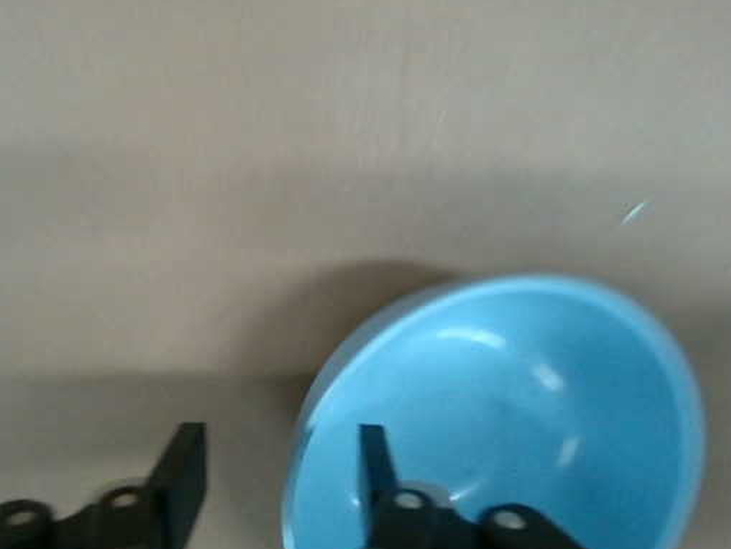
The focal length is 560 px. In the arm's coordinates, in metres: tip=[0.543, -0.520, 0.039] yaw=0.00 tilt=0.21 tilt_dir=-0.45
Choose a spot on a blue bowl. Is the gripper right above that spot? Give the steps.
Blue bowl: pixel (542, 393)
Spot straight below the gripper: (279, 476)
Gap right in the picture ~ 0.096 m
Gap up in the picture ~ 0.010 m
Picture right, in the arm's axes = (cos(yaw), sin(yaw)) = (cos(0.00), sin(0.00)) = (1.000, 0.000)
Picture up, in the arm's axes = (-sin(yaw), cos(yaw)) = (0.000, 1.000)
Move = gap right * picture right + gap up * picture up = 0.096 * (1.000, 0.000) + 0.010 * (0.000, 1.000) = (0.096, 0.010) m
Goal = tip + move = (0.543, -0.520) + (0.096, 0.010) = (0.639, -0.510) m
Length of the move = sqrt(0.096**2 + 0.010**2) = 0.097 m
Lined up (within 0.02 m)? 0.097 >= 0.02, so no
